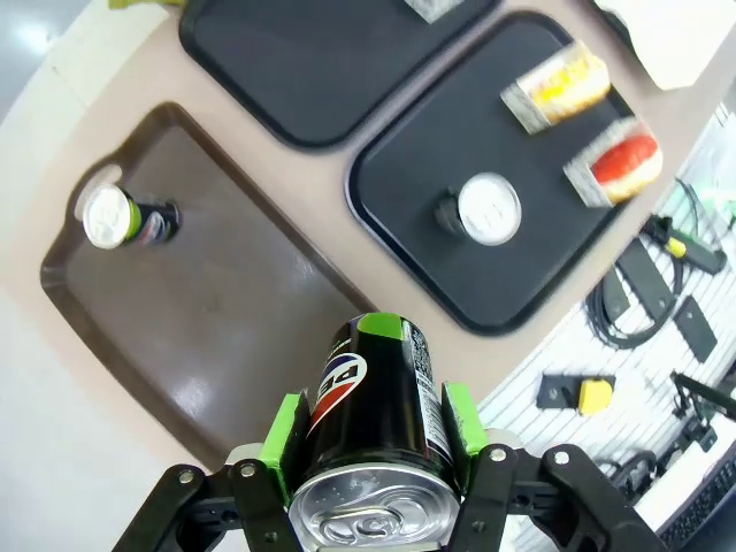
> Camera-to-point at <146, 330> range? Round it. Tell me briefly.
Looks like 44 centimetres.
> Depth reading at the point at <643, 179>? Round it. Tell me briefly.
About 35 centimetres.
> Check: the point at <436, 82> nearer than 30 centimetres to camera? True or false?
false
